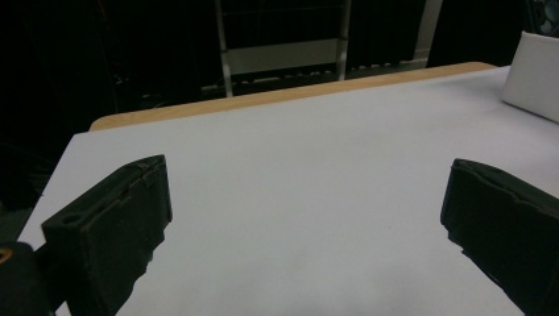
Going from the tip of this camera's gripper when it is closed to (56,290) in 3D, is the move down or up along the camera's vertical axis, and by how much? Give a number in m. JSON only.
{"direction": "down", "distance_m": 0.021}

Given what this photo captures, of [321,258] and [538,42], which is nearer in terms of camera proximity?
[321,258]

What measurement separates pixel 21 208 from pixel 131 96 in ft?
2.70

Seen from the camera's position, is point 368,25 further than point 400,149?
Yes

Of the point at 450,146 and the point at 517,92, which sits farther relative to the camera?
the point at 517,92

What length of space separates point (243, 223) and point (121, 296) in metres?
0.17

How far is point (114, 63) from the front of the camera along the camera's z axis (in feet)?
5.62

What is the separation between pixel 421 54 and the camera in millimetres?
2588

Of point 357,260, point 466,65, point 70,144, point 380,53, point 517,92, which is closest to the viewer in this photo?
point 357,260

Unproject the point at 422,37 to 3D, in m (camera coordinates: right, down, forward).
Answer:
(1.271, -1.063, 2.500)

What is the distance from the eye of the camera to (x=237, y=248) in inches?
8.46

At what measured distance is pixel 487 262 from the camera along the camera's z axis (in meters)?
0.08

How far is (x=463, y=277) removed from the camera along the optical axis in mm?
189

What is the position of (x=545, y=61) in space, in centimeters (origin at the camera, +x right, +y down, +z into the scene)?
(32.9, -12.0, 35.1)

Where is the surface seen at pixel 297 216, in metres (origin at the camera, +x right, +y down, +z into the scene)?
(0.016, 0.049, 0.239)

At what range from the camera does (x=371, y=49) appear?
93.95 inches

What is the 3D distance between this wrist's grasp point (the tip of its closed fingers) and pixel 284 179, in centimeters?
16.9

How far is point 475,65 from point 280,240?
640 millimetres

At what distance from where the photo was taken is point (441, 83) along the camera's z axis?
0.48 meters

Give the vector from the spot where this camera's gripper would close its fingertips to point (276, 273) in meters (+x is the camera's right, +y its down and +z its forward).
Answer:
(-0.012, 0.073, 0.084)

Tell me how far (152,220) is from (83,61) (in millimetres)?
1360

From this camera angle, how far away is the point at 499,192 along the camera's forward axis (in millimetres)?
72

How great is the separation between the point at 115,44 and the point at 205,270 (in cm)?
194.3

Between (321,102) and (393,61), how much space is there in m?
2.42

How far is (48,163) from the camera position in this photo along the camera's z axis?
1.16 meters

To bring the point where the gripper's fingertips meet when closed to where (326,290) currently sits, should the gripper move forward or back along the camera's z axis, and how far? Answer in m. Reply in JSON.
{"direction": "forward", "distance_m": 0.072}

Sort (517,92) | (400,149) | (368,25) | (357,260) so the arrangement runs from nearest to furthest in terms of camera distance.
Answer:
(357,260) < (400,149) < (517,92) < (368,25)
